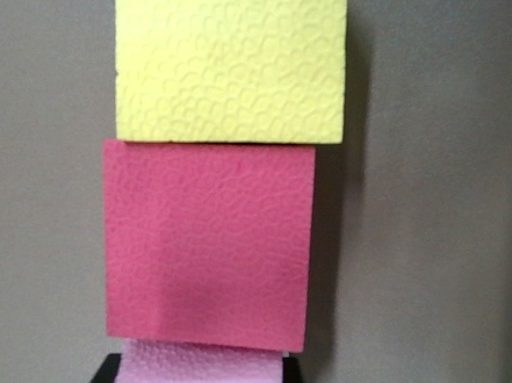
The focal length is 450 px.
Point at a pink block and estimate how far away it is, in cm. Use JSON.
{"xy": [209, 221], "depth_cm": 12.5}
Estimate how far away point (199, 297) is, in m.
0.130
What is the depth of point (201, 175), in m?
0.123
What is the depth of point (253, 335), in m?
0.130
